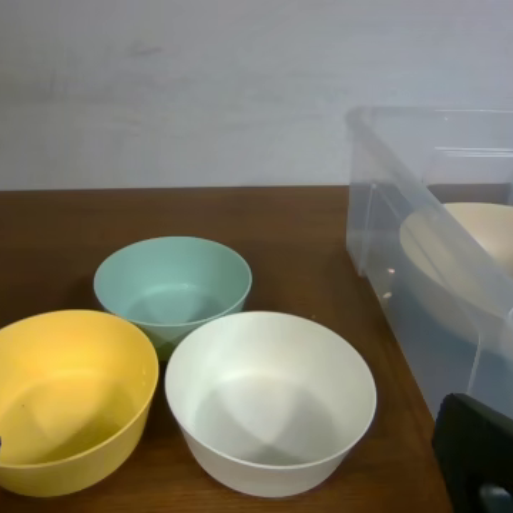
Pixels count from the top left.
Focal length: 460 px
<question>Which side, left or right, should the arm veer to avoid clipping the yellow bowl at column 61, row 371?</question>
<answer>Right</answer>
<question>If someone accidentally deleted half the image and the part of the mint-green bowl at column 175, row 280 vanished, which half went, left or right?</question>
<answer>Left</answer>
